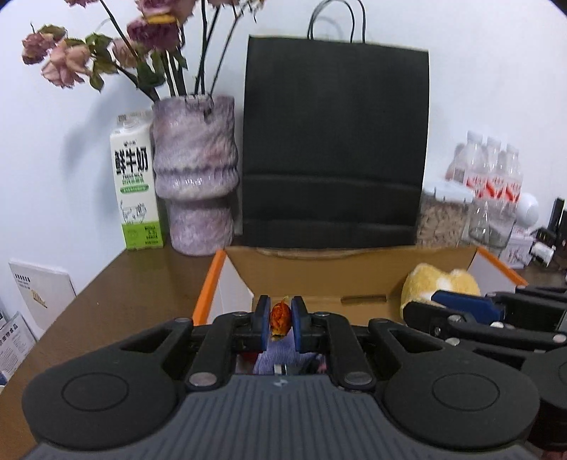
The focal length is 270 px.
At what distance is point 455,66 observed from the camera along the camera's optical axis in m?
0.347

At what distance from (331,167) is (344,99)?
0.096m

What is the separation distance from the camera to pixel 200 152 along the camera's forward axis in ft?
1.087

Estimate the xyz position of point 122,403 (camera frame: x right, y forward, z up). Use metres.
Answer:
(-0.035, 0.042, -0.037)

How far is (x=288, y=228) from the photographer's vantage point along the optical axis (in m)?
0.377

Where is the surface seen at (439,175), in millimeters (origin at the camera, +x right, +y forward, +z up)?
(311, 445, 122)

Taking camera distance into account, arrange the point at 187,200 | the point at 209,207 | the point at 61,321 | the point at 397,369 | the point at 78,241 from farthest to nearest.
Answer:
the point at 78,241, the point at 209,207, the point at 187,200, the point at 61,321, the point at 397,369

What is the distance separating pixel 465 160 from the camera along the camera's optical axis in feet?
1.275

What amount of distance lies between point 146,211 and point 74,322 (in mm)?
220

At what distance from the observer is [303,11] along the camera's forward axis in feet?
1.092

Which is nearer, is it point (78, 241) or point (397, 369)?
point (397, 369)

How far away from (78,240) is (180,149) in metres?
0.468

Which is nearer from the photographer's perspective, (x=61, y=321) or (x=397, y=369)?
(x=397, y=369)

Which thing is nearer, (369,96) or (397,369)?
(397,369)

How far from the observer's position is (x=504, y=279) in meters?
0.229

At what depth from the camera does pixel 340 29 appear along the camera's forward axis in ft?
1.137

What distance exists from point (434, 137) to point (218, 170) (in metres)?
0.396

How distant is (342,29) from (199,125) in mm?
303

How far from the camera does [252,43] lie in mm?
284

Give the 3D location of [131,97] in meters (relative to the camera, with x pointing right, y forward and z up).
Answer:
(-0.297, 0.409, 0.278)

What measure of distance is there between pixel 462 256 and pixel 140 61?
20.46 inches

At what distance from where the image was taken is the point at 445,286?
0.772ft

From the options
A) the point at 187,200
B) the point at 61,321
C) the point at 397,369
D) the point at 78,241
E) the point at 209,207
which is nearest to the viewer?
the point at 397,369
